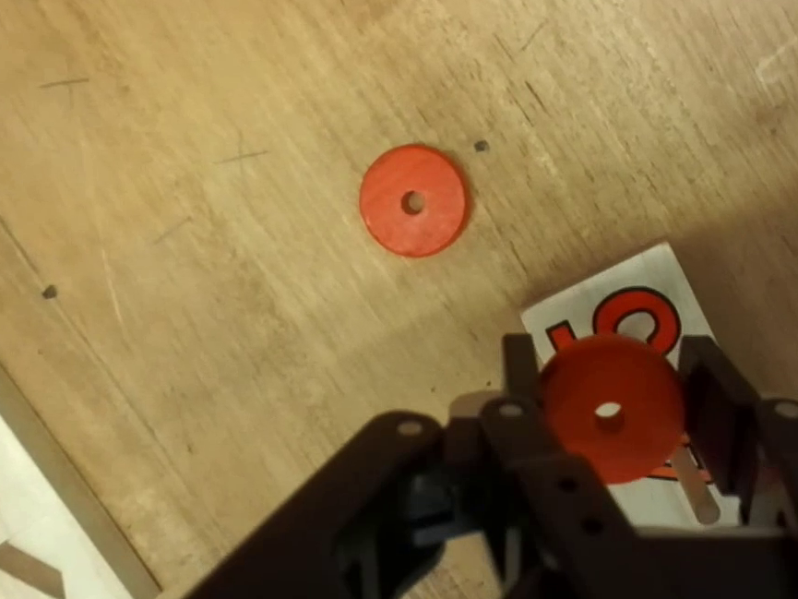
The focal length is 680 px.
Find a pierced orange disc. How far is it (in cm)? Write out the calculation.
Location: (412, 184)
Opposite edges: (414, 145), (414, 257)
Size in the image = 257 − 145 = 112 px
Actual size ≈ 3.6 cm
Depth = focal length × actual size / size in the image = 680 × 3.6 / 112 = 21.9 cm
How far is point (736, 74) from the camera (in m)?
0.214
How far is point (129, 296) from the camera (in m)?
0.249
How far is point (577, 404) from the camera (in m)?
0.160
